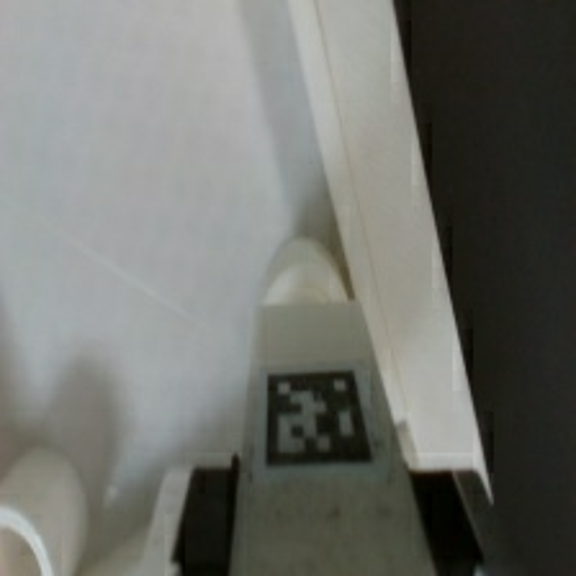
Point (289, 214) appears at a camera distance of 151 millimeters.
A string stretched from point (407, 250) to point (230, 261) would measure 65 millimeters.
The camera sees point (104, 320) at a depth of 155 millimeters.
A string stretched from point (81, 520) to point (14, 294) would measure 55 millimeters.
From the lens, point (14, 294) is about 154 millimeters away.
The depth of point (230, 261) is 153 millimeters.
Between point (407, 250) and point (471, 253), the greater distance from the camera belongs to point (471, 253).
